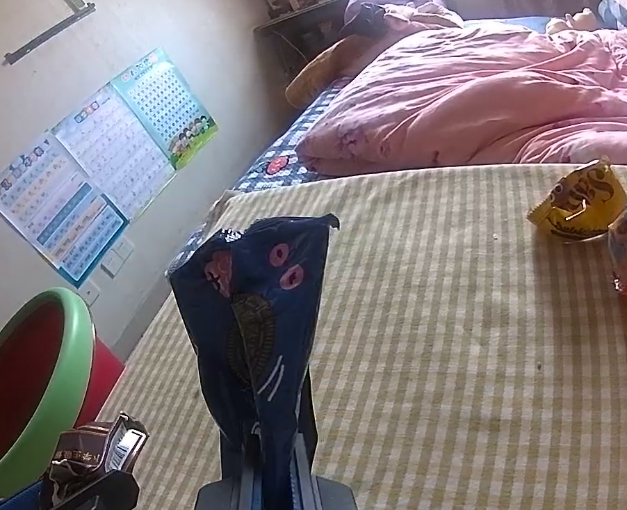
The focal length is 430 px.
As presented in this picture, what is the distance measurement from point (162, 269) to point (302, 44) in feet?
5.914

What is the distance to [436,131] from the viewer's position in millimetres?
818

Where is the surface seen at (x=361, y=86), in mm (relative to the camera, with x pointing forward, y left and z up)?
(1055, -131, 443)

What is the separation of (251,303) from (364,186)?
281mm

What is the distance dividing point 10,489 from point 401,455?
0.884 ft

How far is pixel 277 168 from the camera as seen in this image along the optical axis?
4.159ft

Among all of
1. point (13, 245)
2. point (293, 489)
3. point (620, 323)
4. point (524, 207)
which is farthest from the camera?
point (13, 245)

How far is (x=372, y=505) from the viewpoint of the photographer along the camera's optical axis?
169 millimetres

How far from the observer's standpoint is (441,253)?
27.0 cm

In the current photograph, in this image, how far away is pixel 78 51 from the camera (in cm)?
155.5

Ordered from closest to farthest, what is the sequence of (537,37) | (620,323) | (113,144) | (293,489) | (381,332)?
1. (293,489)
2. (620,323)
3. (381,332)
4. (537,37)
5. (113,144)

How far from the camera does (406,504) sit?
163 millimetres

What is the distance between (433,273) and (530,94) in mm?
718

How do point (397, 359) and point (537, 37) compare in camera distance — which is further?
point (537, 37)

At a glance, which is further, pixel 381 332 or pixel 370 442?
pixel 381 332

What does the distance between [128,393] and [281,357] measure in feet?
0.815

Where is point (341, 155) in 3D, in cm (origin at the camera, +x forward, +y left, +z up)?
(99.7, -6.9, 23.7)

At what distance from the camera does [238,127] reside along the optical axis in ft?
7.822

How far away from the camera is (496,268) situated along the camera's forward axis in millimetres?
245

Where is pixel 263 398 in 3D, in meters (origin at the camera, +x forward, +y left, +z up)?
(0.094, 0.011, -0.033)

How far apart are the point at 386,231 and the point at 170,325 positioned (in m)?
0.184

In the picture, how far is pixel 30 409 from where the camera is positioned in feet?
1.333

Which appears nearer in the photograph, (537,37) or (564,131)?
(564,131)
